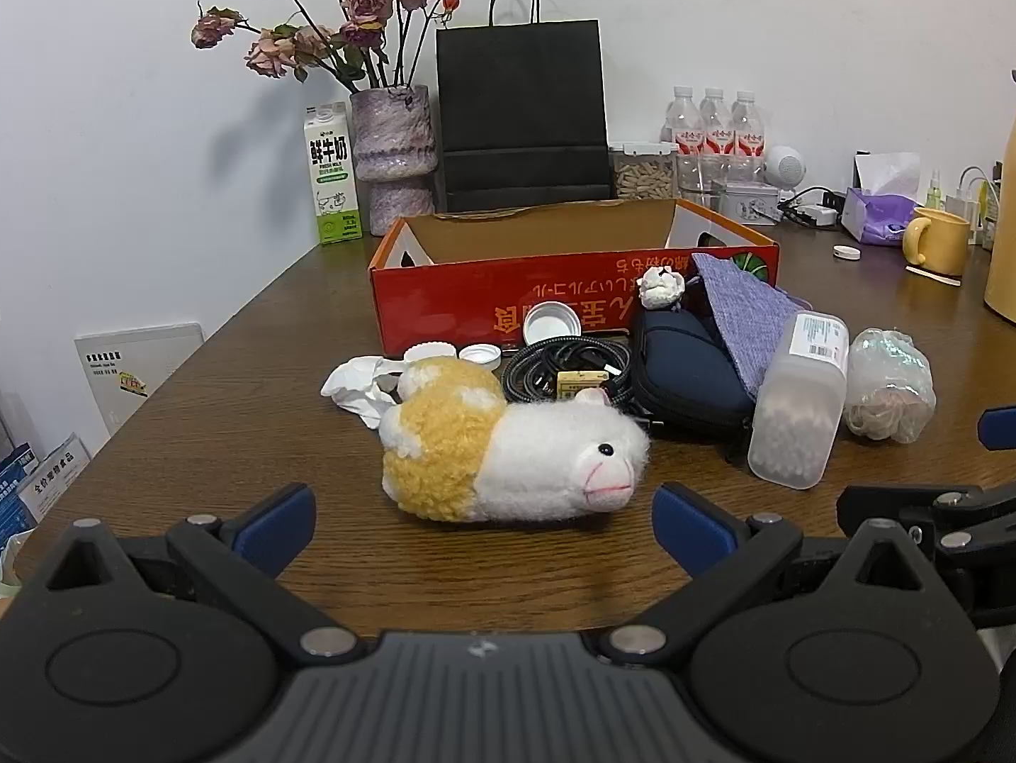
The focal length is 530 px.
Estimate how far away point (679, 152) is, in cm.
79.8
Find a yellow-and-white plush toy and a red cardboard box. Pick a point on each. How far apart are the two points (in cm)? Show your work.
Yellow-and-white plush toy: pixel (463, 452), depth: about 21.6 cm
Red cardboard box: pixel (459, 279), depth: about 38.2 cm
Gap across the image: about 9.6 cm
Depth gap = 38.2 - 21.6 = 16.6 cm
Distance = sqrt(gap across the image^2 + depth gap^2) = sqrt(9.6^2 + 16.6^2) = 19.2 cm
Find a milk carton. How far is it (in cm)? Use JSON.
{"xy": [325, 123], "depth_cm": 77.6}
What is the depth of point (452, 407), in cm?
22.9
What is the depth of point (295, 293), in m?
0.611
